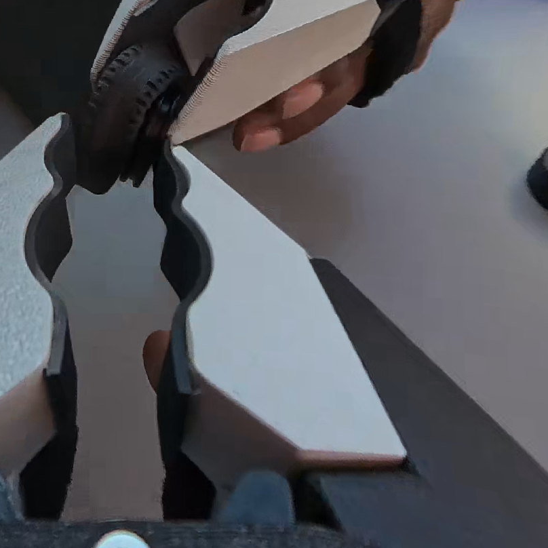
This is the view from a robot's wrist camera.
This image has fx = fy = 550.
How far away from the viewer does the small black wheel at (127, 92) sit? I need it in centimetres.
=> 12.2 centimeters.
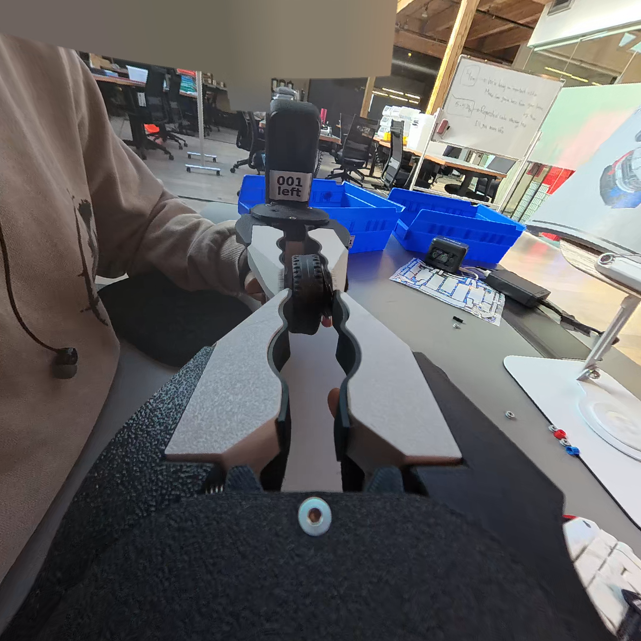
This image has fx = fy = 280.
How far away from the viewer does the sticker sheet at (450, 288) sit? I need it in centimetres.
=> 56.2 centimeters.
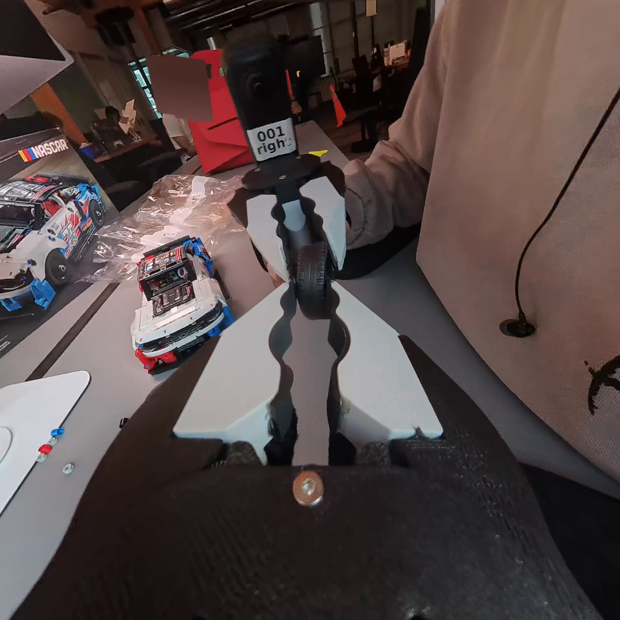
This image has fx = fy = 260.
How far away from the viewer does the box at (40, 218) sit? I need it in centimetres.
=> 48.0 centimeters.
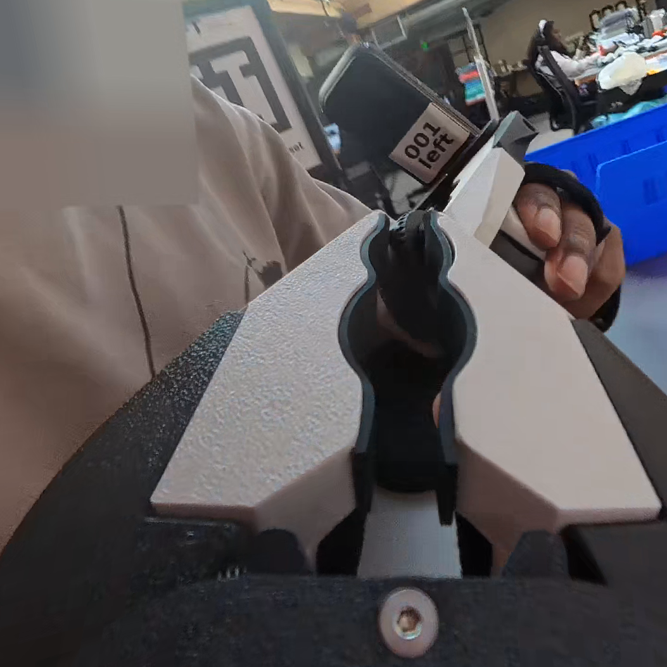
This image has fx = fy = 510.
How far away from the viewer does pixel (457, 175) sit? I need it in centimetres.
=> 22.2 centimeters.
